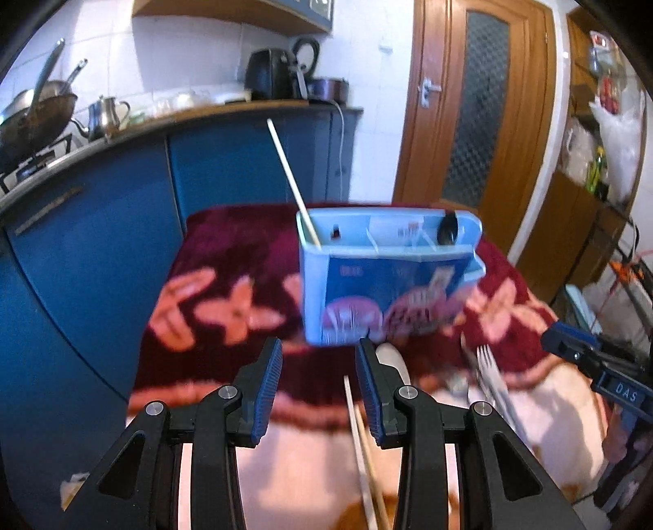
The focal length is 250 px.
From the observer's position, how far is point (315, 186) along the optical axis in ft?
3.708

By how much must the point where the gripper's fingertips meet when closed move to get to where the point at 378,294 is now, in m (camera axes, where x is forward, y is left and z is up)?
(0.066, -0.045, 0.022)

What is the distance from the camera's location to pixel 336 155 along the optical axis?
3.990 feet

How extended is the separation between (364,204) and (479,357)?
38.1 cm

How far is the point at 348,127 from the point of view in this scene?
4.024 feet

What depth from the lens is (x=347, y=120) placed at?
117.1cm

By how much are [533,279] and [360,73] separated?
1508mm

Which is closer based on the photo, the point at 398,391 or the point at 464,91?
the point at 398,391

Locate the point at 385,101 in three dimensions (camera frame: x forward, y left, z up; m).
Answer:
(1.167, -0.375, 1.033)

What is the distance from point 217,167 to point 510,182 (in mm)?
1504

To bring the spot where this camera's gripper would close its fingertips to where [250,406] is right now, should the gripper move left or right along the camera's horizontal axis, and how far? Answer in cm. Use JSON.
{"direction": "left", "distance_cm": 2.2}

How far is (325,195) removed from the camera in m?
1.280

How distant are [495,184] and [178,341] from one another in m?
1.624

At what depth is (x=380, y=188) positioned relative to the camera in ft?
4.967

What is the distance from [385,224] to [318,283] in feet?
0.310

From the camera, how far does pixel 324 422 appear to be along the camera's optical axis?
179 millimetres

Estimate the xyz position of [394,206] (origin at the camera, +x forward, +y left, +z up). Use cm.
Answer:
(51.3, -15.9, 15.6)

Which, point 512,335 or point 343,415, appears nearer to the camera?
point 343,415

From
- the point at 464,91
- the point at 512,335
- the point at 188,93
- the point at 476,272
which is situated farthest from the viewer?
the point at 464,91

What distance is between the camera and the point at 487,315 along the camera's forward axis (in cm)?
28.0

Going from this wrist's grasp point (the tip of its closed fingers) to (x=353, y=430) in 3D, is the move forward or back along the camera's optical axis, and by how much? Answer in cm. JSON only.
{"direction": "forward", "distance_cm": 4.2}

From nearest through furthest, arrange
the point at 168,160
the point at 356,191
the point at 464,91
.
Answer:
the point at 168,160
the point at 464,91
the point at 356,191

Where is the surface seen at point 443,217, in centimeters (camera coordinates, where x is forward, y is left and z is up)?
(23.0, -12.5, 6.2)

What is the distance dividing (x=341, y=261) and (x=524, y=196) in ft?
5.186

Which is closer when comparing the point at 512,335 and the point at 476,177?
the point at 512,335

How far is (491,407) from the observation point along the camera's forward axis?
63 mm

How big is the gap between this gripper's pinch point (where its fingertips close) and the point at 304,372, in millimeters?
100
